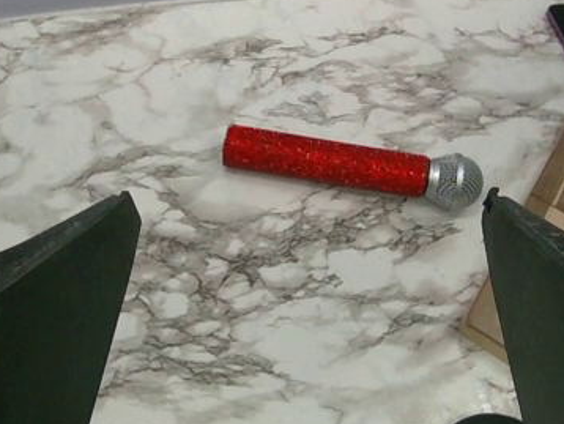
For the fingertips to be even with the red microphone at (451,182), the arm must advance 23.2 cm.
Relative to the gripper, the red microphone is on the right.
